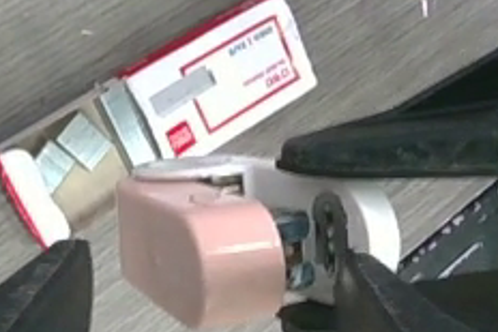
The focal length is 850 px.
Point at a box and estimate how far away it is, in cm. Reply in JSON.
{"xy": [237, 69], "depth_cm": 29.9}
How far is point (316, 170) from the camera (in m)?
0.158
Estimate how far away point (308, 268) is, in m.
0.161
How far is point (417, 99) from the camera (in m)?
0.177
